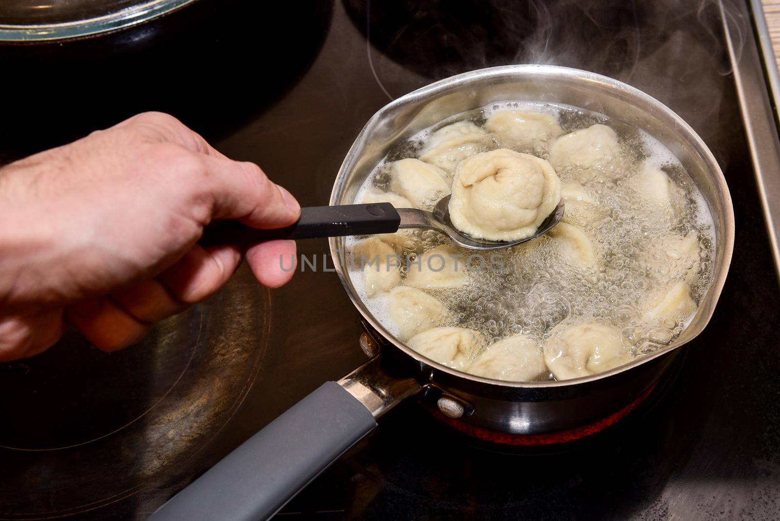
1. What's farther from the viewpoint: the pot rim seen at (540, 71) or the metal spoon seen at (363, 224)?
the pot rim
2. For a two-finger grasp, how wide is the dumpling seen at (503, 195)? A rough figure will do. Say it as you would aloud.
five centimetres
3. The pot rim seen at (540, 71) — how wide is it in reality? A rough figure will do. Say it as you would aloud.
seventeen centimetres
